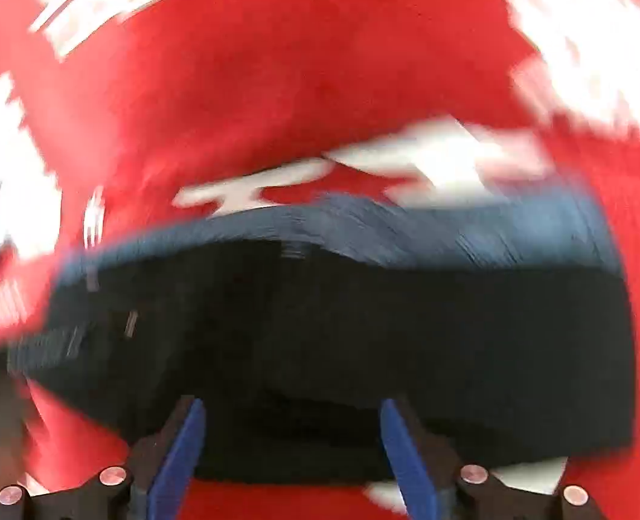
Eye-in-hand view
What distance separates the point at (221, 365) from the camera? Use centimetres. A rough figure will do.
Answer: 25
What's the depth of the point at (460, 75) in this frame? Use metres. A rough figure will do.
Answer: 0.25
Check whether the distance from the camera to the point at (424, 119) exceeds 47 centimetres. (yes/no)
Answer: No.
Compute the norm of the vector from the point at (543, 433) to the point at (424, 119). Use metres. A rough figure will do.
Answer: 0.25
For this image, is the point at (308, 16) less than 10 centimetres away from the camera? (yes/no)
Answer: No.
